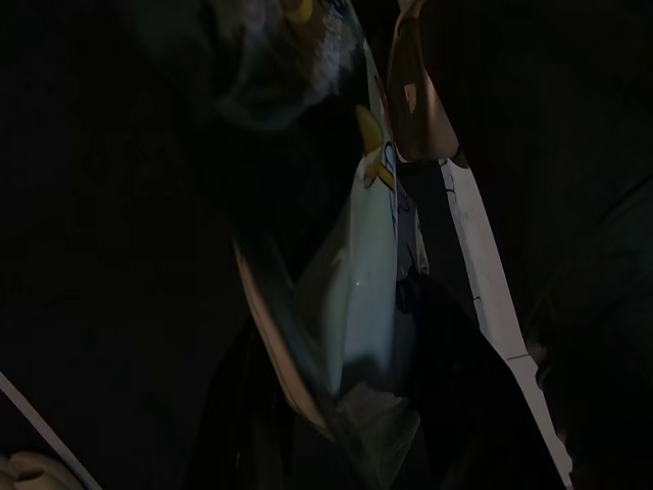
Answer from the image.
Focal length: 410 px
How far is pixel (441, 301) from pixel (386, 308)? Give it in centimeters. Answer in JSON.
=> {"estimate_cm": 1.5}
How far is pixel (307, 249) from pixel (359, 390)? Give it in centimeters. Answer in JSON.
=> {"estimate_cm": 2.6}
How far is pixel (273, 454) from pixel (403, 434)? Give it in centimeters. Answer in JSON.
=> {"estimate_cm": 2.6}
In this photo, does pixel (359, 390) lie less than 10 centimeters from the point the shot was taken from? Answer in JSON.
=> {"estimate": true}
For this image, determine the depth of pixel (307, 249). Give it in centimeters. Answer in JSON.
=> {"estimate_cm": 6.5}
